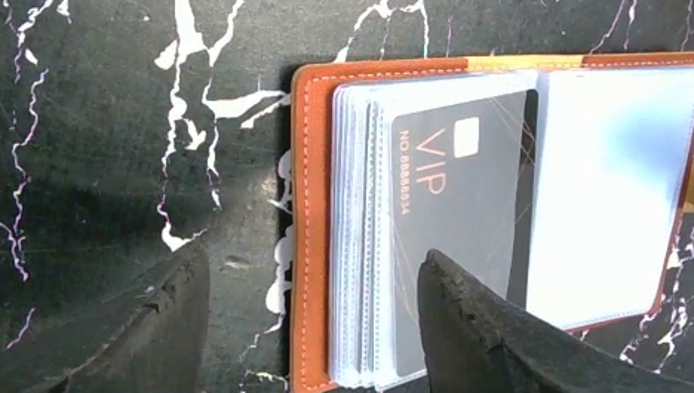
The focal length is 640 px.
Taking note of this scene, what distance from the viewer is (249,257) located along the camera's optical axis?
18.8cm

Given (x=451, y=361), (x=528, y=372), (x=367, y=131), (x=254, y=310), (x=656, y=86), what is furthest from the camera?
(x=656, y=86)

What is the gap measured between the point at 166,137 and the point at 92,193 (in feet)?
0.078

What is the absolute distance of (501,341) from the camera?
90 millimetres

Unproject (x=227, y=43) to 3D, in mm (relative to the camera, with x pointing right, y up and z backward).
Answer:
(-31, 40, -165)

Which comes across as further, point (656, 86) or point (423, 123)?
point (656, 86)

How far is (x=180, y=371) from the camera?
0.118 meters

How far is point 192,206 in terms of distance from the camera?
0.175 m

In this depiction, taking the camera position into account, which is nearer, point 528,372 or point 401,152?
point 528,372

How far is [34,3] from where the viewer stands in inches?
5.65

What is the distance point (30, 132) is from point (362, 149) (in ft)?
0.278

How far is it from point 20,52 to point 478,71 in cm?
12.5

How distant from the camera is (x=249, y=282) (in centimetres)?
19.1

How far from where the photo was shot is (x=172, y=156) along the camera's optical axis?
0.554 feet

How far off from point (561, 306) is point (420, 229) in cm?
7.5

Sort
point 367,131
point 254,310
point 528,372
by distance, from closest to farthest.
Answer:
point 528,372 < point 367,131 < point 254,310

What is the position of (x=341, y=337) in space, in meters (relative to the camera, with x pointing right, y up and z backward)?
(-0.002, -0.043, -0.196)

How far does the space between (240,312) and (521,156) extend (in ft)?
0.322

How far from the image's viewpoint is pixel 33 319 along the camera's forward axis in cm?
16.6

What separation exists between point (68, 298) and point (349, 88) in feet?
0.309

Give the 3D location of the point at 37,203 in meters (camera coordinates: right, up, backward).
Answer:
(-0.078, -0.002, -0.158)

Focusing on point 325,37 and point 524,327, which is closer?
point 524,327

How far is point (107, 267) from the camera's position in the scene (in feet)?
0.559
